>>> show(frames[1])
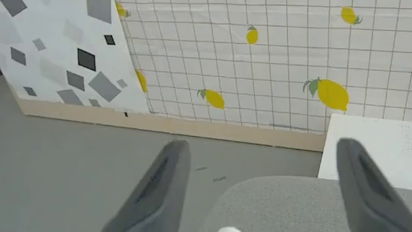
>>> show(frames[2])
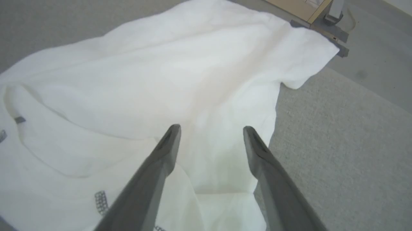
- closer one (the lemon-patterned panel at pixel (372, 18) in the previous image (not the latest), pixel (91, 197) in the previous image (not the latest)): the lemon-patterned panel at pixel (372, 18) in the previous image (not the latest)
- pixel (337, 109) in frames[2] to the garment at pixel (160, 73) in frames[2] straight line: 21.8cm
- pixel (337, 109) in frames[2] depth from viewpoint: 19.1cm
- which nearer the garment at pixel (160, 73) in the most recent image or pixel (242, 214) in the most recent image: pixel (242, 214) in the most recent image
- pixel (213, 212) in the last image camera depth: 14.7cm
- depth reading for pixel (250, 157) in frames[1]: 111.4cm
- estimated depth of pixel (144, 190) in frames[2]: 6.4cm
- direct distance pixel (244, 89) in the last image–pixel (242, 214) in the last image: 12.9cm
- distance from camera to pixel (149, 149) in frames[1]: 121.9cm
